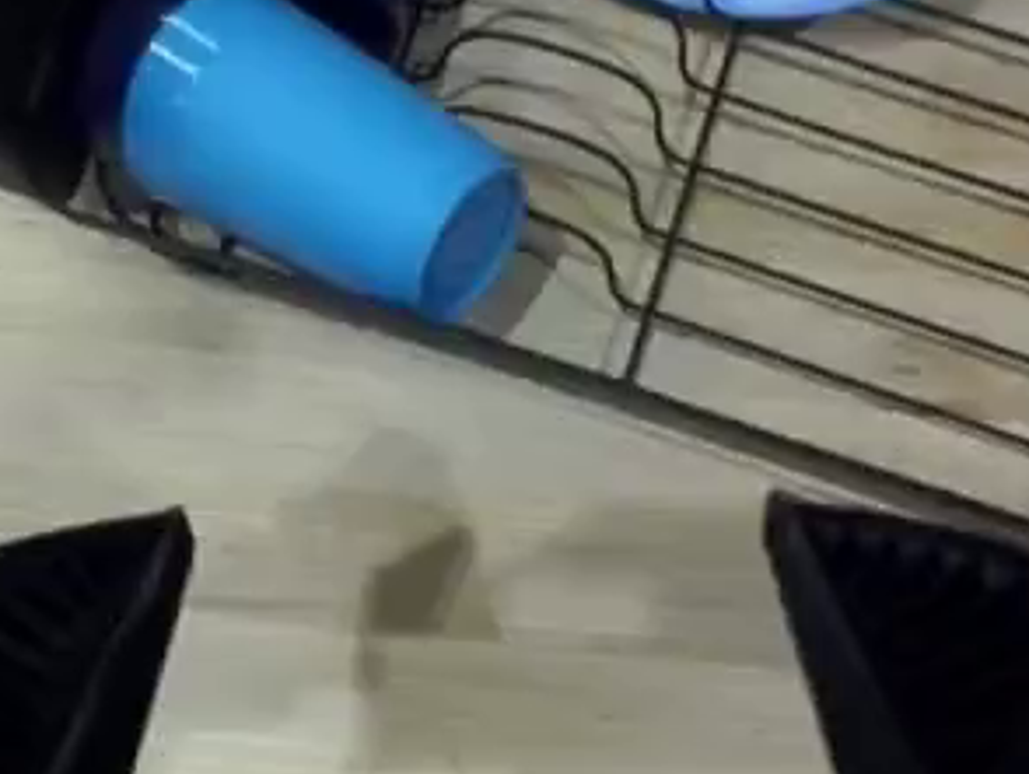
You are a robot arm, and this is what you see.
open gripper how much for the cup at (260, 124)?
6.4 cm
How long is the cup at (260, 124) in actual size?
13.6 cm
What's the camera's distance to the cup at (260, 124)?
35.9 cm
